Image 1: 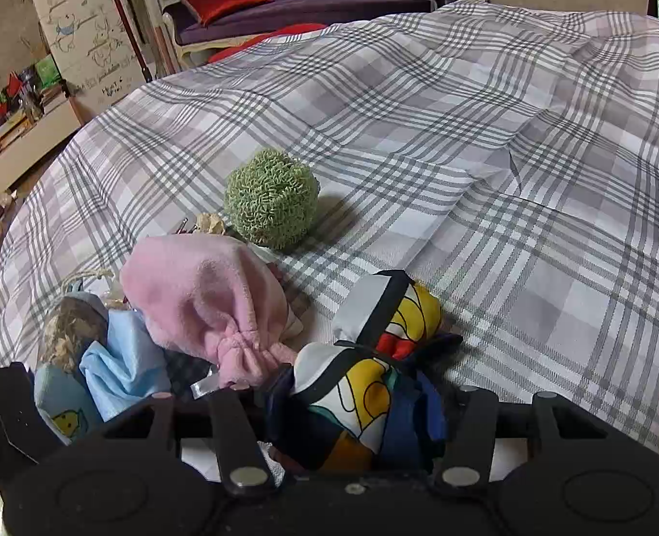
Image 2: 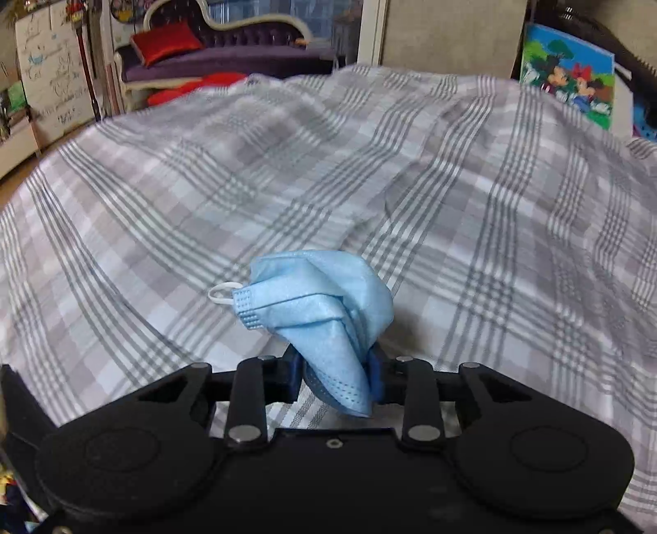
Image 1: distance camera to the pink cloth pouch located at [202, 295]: 16cm
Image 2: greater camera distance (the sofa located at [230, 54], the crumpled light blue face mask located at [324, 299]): the sofa
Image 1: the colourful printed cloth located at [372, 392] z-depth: 12cm
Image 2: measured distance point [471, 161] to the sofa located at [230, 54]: 143cm
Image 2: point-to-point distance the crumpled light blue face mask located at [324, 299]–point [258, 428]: 6cm
